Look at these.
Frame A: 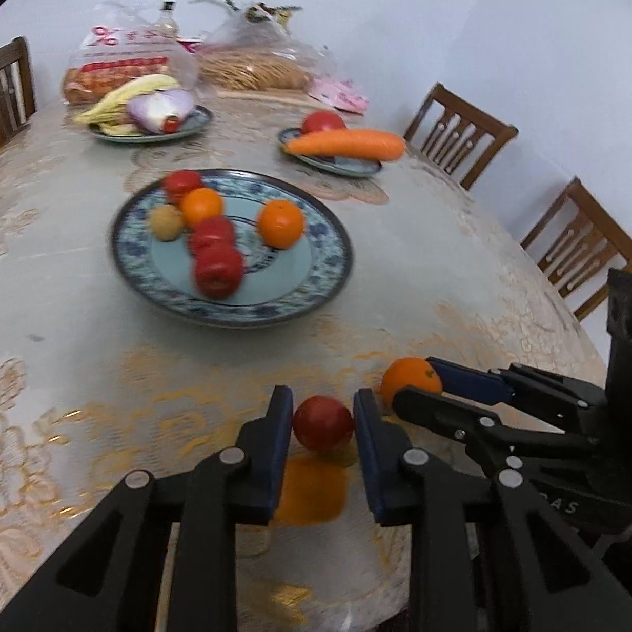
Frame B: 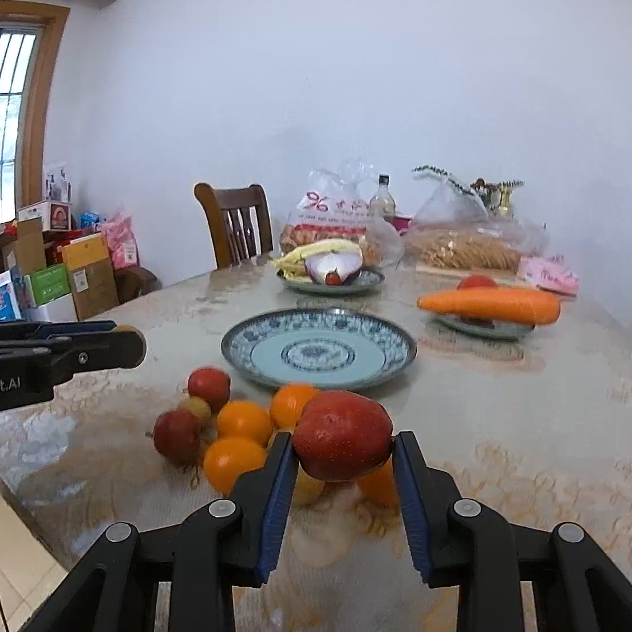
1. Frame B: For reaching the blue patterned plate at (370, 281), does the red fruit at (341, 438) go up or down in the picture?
Up
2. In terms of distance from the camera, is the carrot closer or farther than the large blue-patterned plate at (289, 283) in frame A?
Farther
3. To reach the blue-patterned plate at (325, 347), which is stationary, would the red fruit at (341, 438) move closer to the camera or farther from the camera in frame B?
Farther
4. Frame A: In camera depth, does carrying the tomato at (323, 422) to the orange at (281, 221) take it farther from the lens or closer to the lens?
Farther
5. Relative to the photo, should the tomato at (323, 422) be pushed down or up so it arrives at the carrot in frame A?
Up
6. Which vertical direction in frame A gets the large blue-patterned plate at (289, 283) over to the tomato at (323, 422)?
Down
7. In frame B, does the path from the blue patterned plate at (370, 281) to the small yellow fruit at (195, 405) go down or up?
Down
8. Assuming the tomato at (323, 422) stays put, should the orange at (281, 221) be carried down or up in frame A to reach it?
Down
